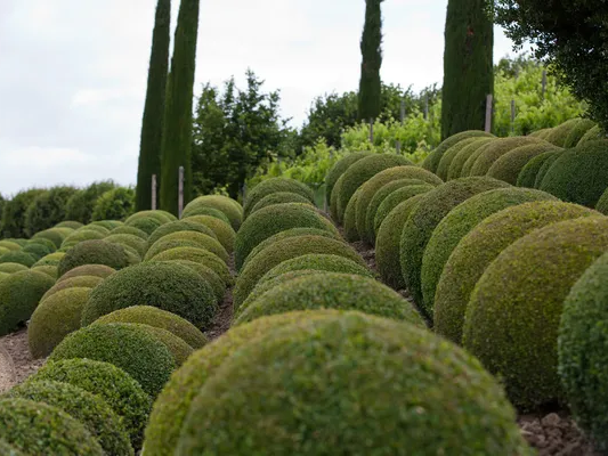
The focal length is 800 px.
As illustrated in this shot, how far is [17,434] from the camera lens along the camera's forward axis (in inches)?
169

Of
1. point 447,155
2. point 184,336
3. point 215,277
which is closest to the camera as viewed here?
point 184,336

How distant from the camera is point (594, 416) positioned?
409 cm

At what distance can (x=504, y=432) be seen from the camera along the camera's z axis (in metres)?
2.88

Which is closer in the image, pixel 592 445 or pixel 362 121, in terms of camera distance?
pixel 592 445

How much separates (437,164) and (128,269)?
816 cm

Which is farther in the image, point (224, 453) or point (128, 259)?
point (128, 259)

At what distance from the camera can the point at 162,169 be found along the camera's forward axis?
28.0 meters

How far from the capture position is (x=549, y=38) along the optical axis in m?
10.5

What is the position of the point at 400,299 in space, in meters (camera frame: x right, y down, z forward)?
(0.57, 0.42, 4.66)

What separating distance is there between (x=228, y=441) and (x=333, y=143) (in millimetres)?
38046

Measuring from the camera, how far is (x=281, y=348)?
3.04m

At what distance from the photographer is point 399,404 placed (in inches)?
109

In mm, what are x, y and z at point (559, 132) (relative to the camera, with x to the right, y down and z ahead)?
(4671, -1741, 14593)

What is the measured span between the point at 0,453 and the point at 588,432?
9.73ft

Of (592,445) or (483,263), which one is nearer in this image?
(592,445)

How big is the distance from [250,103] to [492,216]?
99.2 ft

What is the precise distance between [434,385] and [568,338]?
157 centimetres

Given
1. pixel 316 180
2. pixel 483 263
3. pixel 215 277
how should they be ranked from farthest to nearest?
pixel 316 180
pixel 215 277
pixel 483 263

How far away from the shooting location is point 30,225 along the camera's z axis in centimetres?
3889

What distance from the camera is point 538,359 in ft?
15.6

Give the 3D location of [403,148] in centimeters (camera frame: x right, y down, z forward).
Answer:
(329, -263, 2652)

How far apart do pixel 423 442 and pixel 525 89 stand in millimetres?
25981
